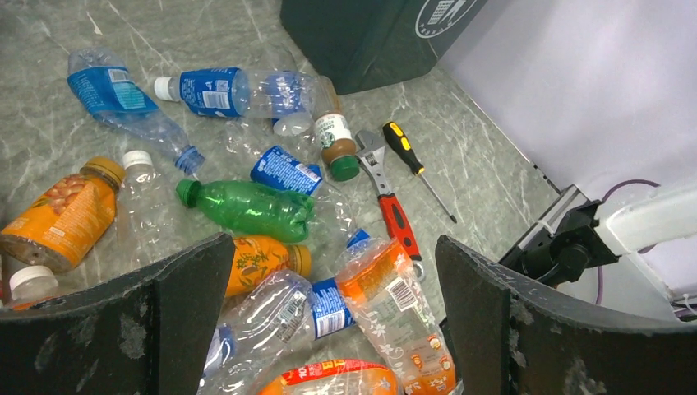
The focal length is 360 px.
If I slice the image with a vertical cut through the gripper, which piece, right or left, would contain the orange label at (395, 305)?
right
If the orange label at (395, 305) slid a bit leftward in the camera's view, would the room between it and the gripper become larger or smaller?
smaller
